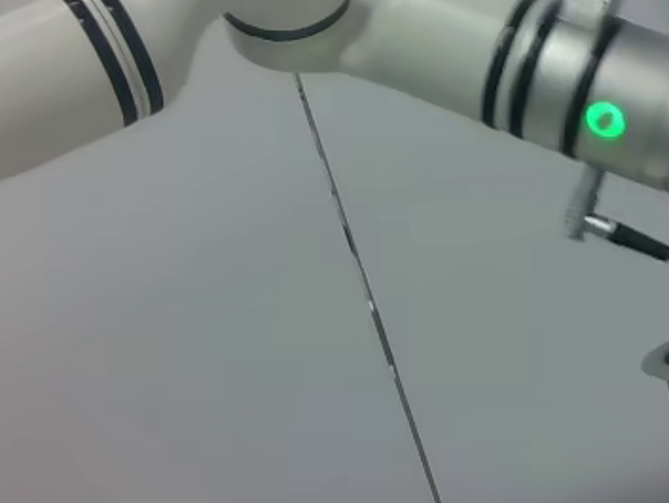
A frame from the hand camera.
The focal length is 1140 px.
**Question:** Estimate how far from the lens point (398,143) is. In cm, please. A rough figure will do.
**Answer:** 87 centimetres

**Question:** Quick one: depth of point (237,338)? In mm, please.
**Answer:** 884 millimetres

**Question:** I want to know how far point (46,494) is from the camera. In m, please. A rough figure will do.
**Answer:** 0.90 metres

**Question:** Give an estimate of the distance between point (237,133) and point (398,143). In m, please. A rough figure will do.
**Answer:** 0.12 metres

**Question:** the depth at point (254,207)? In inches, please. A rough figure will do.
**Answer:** 34 inches

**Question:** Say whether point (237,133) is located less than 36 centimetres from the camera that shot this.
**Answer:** no

